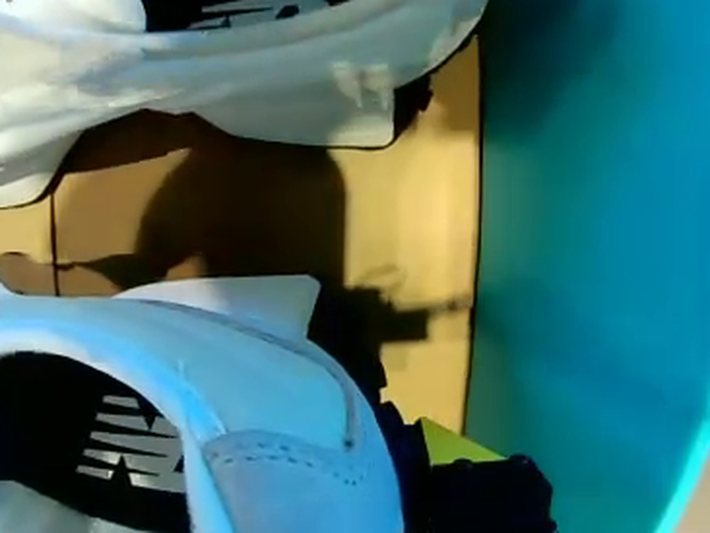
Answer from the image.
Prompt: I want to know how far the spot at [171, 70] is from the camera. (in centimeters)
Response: approximately 8.3 cm

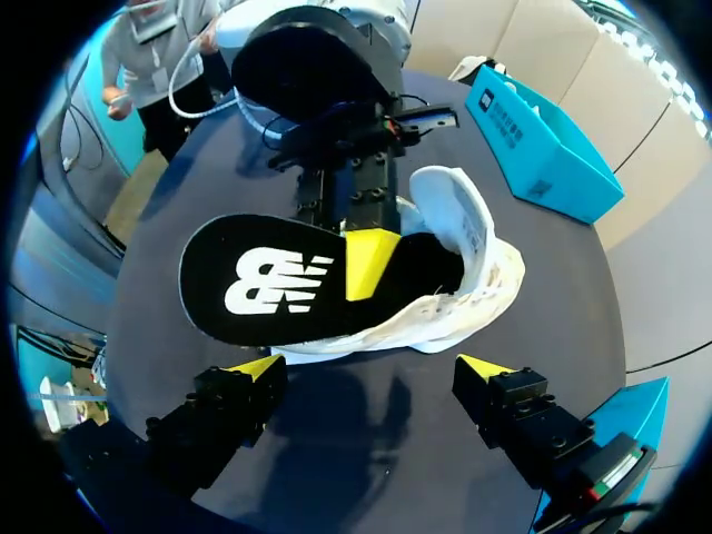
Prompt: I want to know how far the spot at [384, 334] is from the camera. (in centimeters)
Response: approximately 14.1 cm

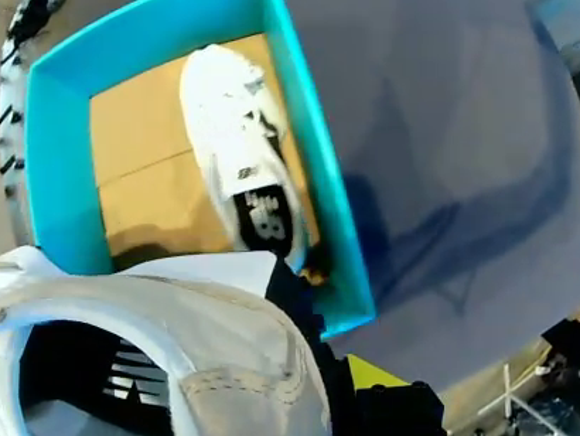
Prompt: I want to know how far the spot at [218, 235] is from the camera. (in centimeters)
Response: approximately 36.1 cm

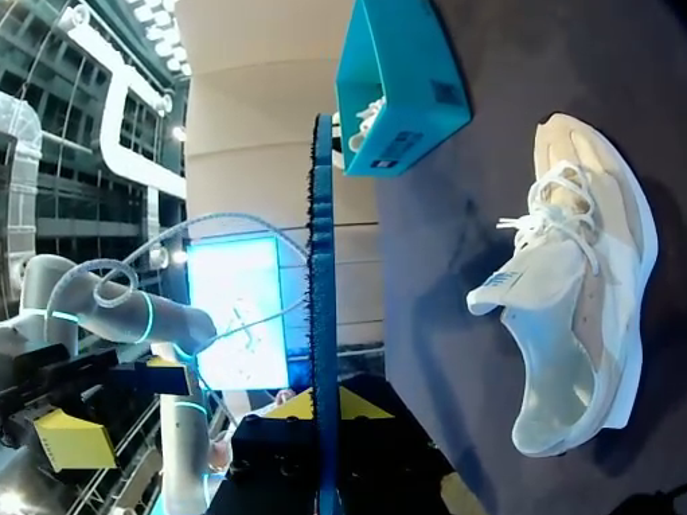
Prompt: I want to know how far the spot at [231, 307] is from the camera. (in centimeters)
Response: approximately 177.2 cm

